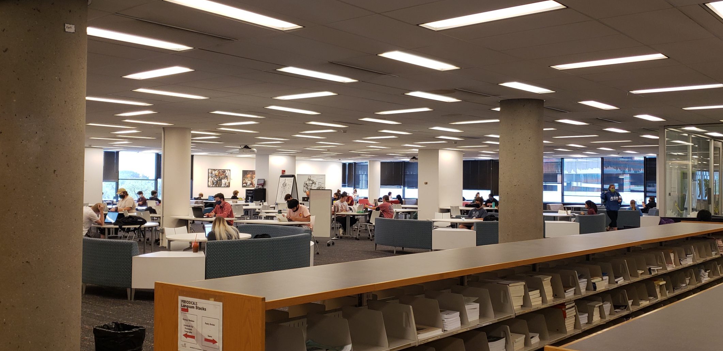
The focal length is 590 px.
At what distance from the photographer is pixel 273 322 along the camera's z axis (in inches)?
107

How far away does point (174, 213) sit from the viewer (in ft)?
45.4

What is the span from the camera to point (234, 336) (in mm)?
2372

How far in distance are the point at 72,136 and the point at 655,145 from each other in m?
18.0

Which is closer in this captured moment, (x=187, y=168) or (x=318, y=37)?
(x=318, y=37)

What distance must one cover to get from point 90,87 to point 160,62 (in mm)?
2499

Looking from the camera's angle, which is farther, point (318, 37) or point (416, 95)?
point (416, 95)

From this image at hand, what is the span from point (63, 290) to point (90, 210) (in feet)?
27.6

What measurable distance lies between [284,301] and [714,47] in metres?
5.30

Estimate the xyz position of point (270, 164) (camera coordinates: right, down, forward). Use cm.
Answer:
(-392, -45, 2546)

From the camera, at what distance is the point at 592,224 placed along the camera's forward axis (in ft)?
43.5

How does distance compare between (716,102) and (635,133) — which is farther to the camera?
(635,133)

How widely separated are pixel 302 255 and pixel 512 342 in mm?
4779

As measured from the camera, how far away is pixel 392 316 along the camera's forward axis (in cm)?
312

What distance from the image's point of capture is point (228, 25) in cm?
517

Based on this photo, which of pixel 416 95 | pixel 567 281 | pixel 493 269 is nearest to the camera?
pixel 493 269

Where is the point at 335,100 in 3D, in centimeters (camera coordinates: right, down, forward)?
(-42, -121, 954)

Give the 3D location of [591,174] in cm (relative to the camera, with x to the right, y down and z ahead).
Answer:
(1023, -6, 2601)

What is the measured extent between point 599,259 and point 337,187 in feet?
90.4

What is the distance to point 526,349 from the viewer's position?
3929mm

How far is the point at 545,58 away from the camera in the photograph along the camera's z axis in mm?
6337

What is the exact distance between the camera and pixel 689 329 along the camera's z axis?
6.21 feet

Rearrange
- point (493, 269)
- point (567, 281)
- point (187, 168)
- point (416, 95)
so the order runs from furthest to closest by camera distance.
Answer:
point (187, 168) > point (416, 95) > point (567, 281) > point (493, 269)
